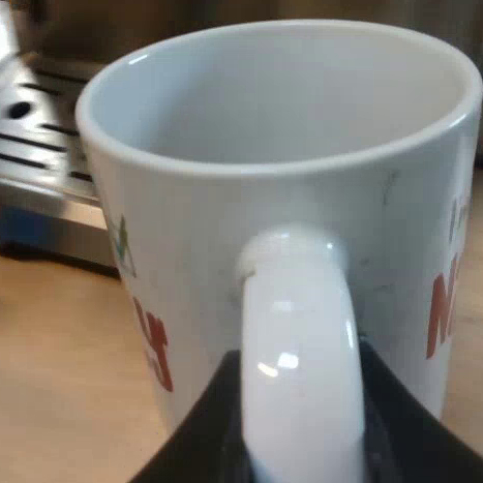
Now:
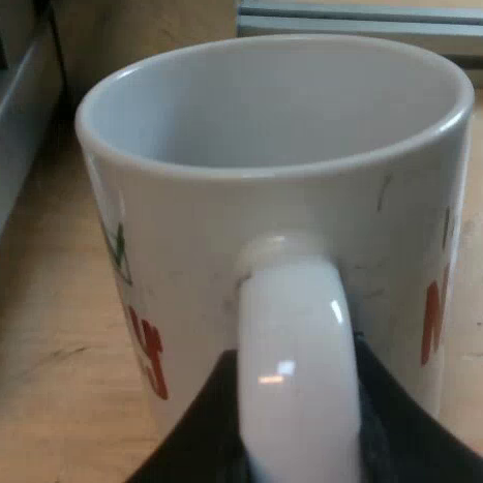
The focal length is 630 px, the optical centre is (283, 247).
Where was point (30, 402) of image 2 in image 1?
[449, 358]
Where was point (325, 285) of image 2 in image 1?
moved
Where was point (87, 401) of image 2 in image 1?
out of view
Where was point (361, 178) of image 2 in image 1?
moved
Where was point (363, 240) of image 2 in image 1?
moved
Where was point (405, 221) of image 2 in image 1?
moved
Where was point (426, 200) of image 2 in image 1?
moved
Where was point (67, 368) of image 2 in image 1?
[469, 343]
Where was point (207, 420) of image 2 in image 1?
on the gripper
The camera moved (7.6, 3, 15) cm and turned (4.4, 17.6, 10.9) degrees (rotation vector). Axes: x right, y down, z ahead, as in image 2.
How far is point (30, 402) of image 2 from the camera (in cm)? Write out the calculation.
Same point in image 1: (449, 358)
Lens distortion: small
With the camera's turn undone = (449, 358) rotated by (-4.4, -17.6, -10.9) degrees = (276, 389)
Parallax in x = 276 − 30 = 246 px
Pixels from centre = 276 − 283 = -7 px
Depth = (focal length × move right − pixels from centre × move ahead) ÷ parallax = (630 × 7.6 − (-7) × 15) ÷ 246 = (4788 − (-105)) ÷ 246 = 4893 ÷ 246 = 19.9 cm
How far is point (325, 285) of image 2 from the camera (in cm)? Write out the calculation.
Same point in image 1: it moved, so can't triangulate
Depth ≈ 9.7 cm
